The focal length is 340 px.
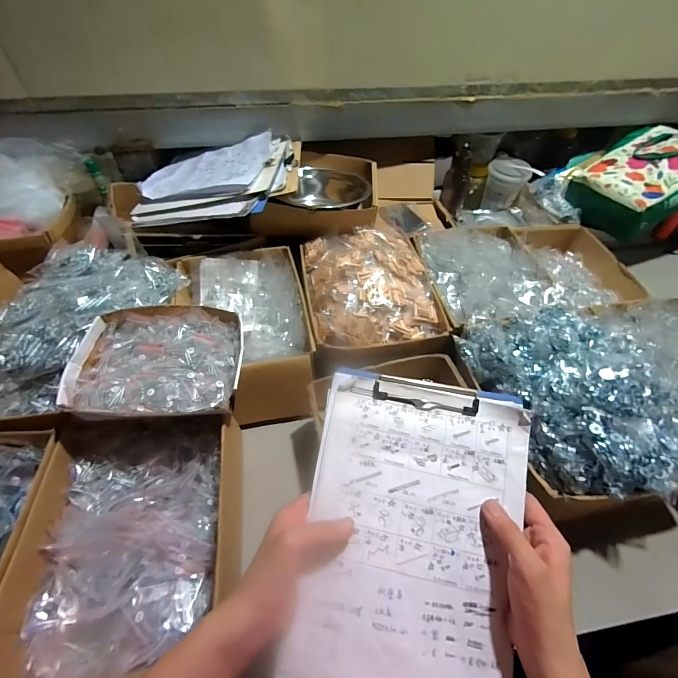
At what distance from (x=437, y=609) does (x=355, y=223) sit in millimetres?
684

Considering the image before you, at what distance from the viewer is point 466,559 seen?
0.340 m

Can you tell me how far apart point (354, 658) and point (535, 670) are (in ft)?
0.507

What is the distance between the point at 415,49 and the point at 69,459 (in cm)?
101.1

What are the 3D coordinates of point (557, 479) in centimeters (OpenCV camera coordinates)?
(31.0, 20.0, 49.0)

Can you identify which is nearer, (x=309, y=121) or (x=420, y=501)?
(x=420, y=501)

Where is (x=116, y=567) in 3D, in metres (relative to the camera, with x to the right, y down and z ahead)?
(-0.291, 0.299, 0.451)

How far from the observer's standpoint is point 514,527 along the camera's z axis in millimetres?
327

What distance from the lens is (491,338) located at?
0.570m

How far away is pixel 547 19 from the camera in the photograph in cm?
73.2

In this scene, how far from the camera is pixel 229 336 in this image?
1.946 ft

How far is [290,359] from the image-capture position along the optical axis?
60.0 cm

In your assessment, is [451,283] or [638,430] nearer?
[638,430]

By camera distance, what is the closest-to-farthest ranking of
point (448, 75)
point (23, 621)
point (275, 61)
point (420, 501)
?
1. point (420, 501)
2. point (23, 621)
3. point (275, 61)
4. point (448, 75)

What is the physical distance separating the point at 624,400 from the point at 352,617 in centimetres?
43.5

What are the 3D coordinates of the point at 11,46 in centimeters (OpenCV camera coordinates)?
(-62.2, -55.5, 65.3)

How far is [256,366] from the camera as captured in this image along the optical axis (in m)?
0.591

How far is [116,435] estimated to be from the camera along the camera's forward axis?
0.549m

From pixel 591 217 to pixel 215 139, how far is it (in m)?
0.999

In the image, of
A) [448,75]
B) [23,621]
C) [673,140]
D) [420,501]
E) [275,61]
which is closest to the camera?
[420,501]

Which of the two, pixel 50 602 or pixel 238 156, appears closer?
pixel 50 602

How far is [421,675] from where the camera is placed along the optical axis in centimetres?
31.5

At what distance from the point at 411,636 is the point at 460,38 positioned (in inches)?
40.85
